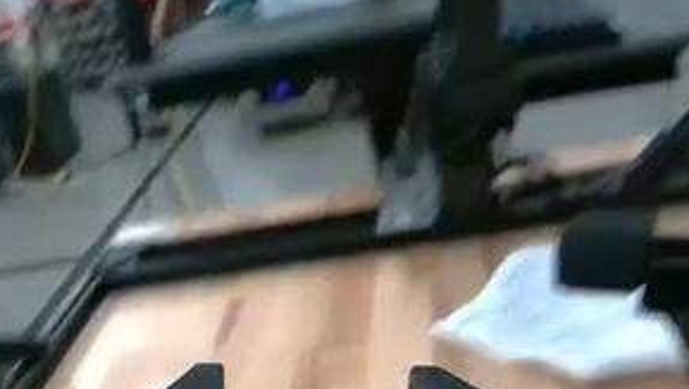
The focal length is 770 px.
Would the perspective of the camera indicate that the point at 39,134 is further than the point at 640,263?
Yes

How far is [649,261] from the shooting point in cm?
35.2

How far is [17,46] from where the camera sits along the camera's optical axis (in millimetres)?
3906

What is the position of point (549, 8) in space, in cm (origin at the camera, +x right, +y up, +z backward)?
(26.8, 24.5, -109.5)

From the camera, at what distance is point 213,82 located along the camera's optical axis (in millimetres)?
1012

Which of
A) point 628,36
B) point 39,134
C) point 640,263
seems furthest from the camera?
point 39,134

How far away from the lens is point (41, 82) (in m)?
3.894

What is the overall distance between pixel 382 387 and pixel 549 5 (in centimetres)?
74.9

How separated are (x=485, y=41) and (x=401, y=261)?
0.198 metres

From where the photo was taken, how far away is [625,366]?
47.7 cm

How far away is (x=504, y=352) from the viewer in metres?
0.526

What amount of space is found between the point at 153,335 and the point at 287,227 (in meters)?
0.187

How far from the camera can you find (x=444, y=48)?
623mm

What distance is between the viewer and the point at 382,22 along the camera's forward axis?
97.4 cm

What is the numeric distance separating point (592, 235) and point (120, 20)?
2.711 ft

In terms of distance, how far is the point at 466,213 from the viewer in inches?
27.45

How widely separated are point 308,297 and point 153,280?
0.572 ft

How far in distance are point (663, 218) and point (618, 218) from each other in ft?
1.039

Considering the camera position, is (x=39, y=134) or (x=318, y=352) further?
(x=39, y=134)

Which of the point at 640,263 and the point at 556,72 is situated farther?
the point at 556,72

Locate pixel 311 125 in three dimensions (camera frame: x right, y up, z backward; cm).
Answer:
(-17.9, 33.7, -388.5)

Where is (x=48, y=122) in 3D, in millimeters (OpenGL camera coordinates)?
(-1551, 377, -3930)

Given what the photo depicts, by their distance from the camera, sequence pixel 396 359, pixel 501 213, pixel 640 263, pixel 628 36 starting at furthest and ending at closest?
pixel 628 36, pixel 501 213, pixel 396 359, pixel 640 263
